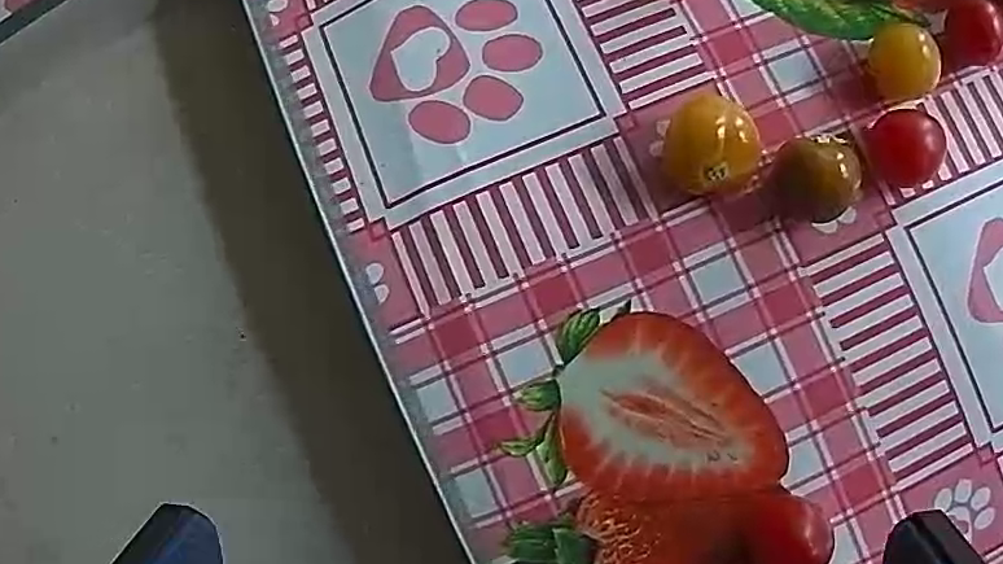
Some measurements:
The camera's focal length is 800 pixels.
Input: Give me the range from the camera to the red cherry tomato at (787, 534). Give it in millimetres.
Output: 176 mm
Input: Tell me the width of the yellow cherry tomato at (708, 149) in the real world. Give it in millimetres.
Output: 24 mm
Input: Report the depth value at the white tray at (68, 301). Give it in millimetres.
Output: 211 mm
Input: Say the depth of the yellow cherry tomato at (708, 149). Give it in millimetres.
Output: 189 mm
